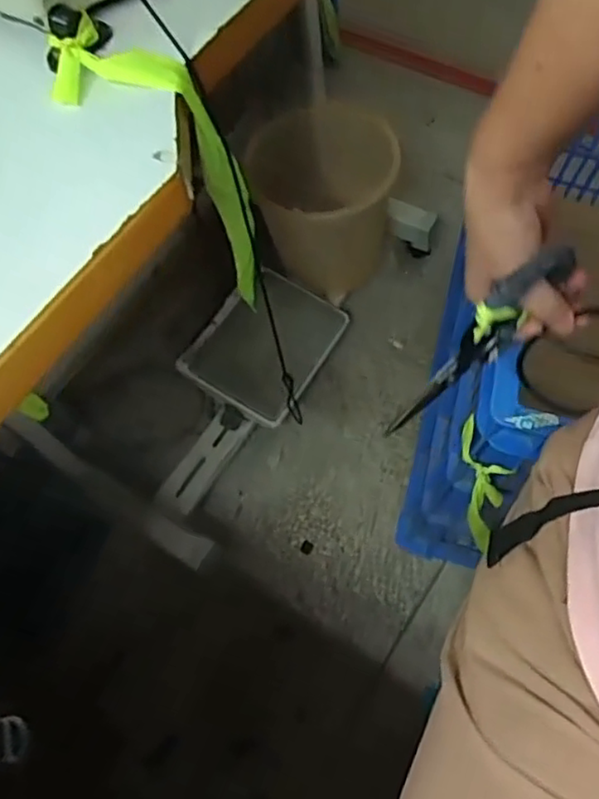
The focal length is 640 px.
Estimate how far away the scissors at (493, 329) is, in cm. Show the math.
Opposite edges: (559, 245), (388, 435)
Physical size across the line of sight ≈ 18.4 cm
Size in pixels = √((559 - 388)² + (435 - 245)²) = 256 px
Depth = focal length × physical size / size in pixels = 640 × 18.4 / 256 = 46.0 cm
